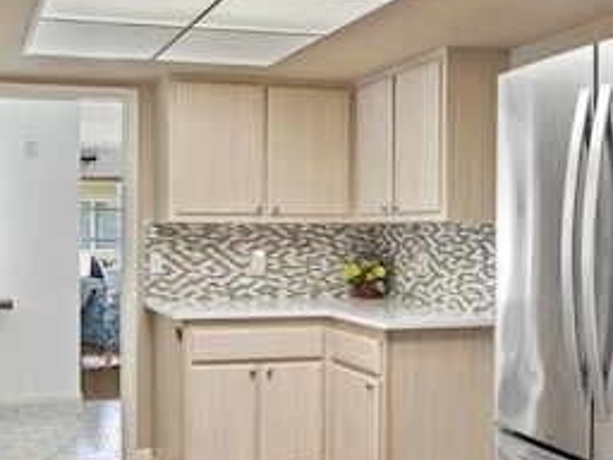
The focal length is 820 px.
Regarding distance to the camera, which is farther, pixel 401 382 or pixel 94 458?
pixel 94 458

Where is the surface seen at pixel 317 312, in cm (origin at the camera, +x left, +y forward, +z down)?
(-4, 405, 40)

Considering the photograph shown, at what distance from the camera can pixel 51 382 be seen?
5.79 meters

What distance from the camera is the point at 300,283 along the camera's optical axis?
4.68 m

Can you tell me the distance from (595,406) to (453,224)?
6.49 ft

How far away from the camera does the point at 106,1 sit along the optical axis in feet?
8.85

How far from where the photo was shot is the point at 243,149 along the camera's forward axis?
166 inches

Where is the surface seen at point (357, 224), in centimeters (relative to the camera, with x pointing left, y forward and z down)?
(-26, 468, -3)

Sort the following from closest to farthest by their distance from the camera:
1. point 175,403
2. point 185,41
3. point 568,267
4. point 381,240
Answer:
point 568,267 → point 185,41 → point 175,403 → point 381,240

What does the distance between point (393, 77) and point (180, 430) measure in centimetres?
198

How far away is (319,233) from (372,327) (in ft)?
3.89

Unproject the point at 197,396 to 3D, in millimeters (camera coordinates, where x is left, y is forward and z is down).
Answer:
(518, 3841, 785)

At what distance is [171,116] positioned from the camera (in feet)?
13.4

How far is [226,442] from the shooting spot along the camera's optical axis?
3888 millimetres

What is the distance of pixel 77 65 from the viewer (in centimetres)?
382

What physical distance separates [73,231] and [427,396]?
324 cm

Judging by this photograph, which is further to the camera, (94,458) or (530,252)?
(94,458)

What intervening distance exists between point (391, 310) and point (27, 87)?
7.00ft

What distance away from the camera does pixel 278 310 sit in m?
4.09

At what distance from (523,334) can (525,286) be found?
0.13 meters

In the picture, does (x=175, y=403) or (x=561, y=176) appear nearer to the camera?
(x=561, y=176)

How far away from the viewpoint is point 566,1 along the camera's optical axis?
10.1ft

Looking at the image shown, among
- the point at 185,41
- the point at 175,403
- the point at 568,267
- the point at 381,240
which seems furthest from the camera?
the point at 381,240
